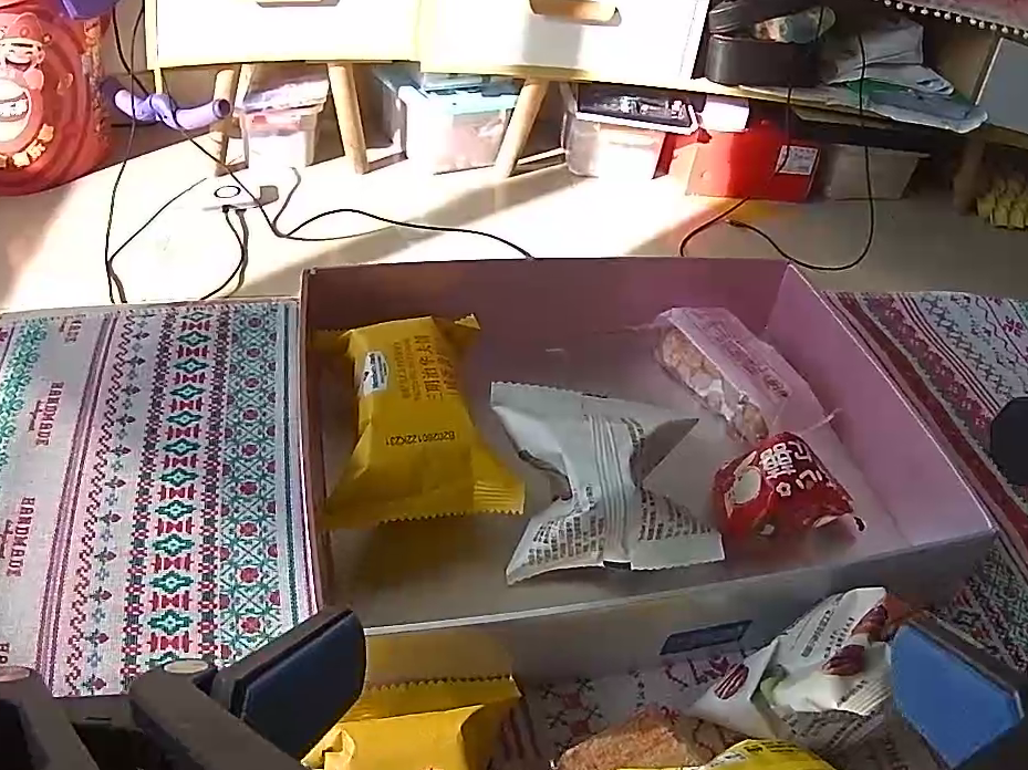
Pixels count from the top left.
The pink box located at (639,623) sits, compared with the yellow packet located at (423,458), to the right in the photo.
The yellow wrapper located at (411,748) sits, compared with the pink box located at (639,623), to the left in the photo.
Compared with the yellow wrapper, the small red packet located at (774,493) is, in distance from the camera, farther.
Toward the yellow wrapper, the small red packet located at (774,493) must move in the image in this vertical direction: down.
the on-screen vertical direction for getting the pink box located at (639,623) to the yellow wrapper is down
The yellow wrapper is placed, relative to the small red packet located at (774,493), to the left in this shot.
